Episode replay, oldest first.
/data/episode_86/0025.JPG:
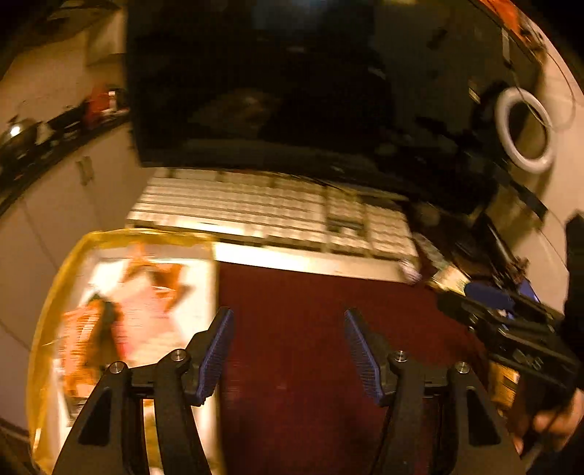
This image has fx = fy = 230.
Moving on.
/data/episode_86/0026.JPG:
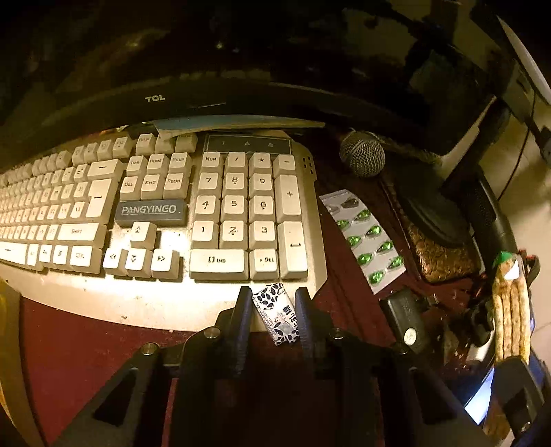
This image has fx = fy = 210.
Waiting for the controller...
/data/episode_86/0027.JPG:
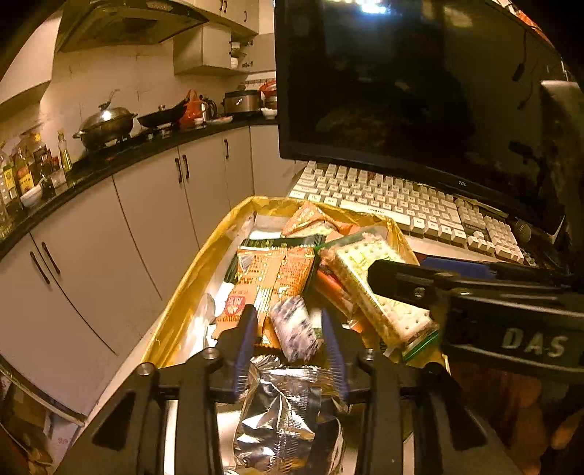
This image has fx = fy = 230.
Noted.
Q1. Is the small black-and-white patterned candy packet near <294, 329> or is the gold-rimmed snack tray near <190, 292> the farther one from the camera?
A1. gold-rimmed snack tray

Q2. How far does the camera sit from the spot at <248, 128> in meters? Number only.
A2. 1.435

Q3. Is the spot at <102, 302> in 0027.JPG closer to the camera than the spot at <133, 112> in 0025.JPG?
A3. No

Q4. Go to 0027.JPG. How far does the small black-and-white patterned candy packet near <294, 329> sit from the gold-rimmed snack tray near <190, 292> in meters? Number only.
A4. 0.087

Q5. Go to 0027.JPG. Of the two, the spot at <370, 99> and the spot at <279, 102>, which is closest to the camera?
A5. spot at <370, 99>

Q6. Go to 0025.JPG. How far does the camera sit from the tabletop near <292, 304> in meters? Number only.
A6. 0.241

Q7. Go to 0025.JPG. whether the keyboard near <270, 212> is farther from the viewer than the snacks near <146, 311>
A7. Yes

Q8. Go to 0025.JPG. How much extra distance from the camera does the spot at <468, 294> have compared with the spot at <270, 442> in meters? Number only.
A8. 0.037

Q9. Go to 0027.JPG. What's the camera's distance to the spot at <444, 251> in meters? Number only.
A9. 0.263

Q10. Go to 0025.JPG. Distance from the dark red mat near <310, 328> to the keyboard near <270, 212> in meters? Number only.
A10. 0.165

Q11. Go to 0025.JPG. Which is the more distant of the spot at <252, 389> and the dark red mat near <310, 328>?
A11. dark red mat near <310, 328>

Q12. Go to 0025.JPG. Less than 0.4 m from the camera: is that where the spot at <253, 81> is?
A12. Yes

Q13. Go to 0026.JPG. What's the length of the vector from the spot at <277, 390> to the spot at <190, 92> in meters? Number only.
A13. 0.230

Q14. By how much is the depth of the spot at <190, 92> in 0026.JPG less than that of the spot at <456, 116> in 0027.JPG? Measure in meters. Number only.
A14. 0.110

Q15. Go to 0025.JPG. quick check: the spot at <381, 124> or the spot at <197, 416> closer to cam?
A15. spot at <197, 416>

